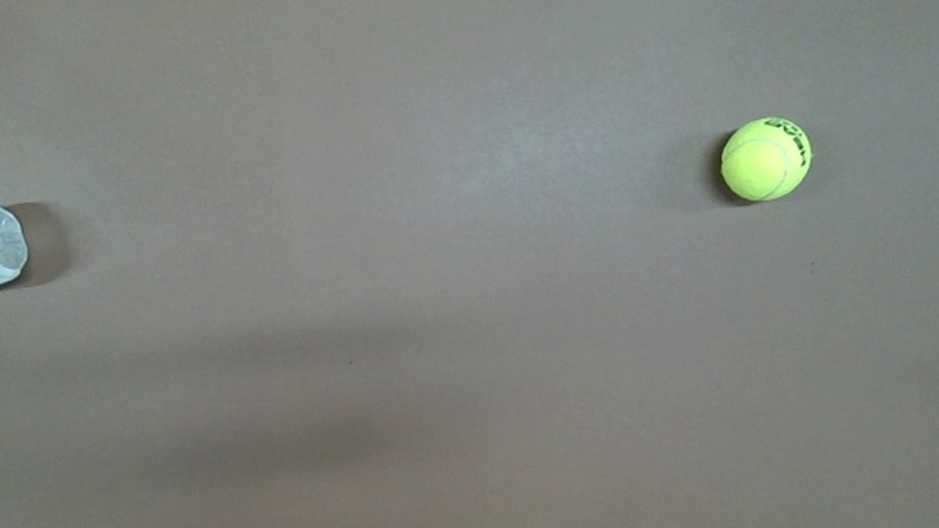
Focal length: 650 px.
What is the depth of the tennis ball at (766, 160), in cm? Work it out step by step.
Real span: about 6.6 cm
Edge pixels: (766, 117), (766, 199)
Span in the image = 199 - 117 = 82 px
Distance from the camera = focal length * real span / span in the image = 650 * 6.6 / 82 = 52.3 cm
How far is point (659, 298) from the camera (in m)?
0.60
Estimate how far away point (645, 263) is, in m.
0.59
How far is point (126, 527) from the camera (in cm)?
65.4
